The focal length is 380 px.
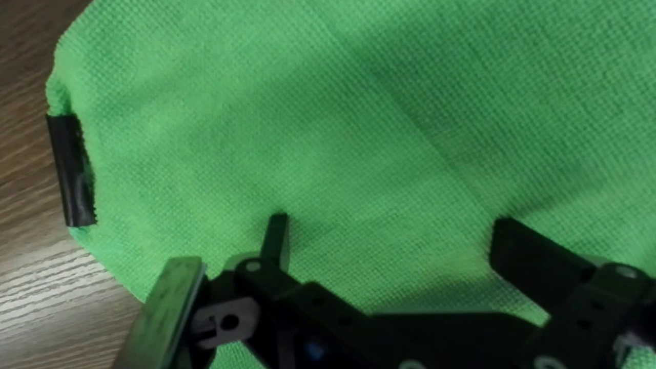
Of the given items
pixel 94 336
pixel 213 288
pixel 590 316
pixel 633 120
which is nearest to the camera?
pixel 590 316

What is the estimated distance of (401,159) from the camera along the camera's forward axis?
0.145 meters

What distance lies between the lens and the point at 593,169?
0.446 feet

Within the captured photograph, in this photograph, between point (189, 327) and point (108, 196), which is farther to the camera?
point (108, 196)

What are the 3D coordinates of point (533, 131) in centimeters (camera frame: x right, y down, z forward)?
(7.4, -2.0, 13.8)

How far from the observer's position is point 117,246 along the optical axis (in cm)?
17.7

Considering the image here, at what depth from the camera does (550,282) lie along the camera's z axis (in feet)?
0.407

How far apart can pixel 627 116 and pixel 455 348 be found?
4.25 inches

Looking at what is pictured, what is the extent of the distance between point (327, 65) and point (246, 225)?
7.6 cm

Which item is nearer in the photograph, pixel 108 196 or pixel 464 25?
pixel 464 25

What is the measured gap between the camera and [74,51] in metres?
0.143

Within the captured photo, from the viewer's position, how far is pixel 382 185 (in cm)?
14.9

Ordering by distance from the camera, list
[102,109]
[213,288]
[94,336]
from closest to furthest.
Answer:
[213,288], [102,109], [94,336]

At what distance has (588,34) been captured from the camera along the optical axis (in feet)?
0.413

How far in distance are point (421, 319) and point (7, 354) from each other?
269 millimetres

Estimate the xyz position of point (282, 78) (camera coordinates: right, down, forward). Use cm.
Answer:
(-1.8, -4.1, 14.1)

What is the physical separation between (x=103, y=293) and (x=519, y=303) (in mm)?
206

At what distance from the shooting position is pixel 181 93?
0.488 ft

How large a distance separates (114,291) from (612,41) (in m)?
0.245

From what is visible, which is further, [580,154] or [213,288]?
[580,154]

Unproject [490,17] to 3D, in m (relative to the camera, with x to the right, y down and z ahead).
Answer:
(0.055, -0.058, 0.128)

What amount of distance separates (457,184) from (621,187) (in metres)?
0.057

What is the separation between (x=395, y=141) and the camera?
144mm
